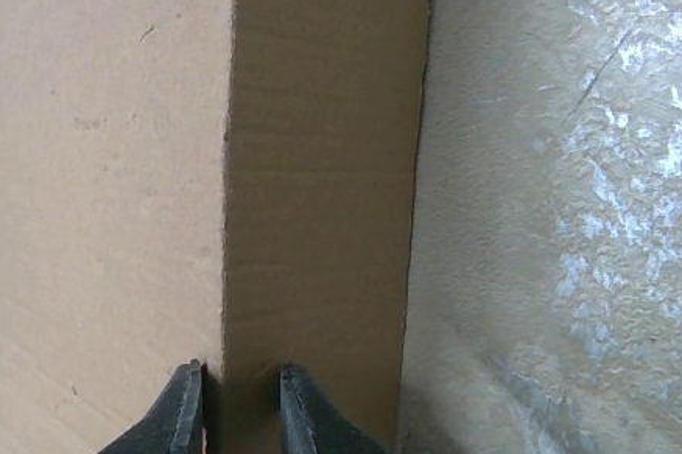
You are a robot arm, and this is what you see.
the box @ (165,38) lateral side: left
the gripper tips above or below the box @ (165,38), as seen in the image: below
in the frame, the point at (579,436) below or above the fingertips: below
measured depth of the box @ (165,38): 150 mm
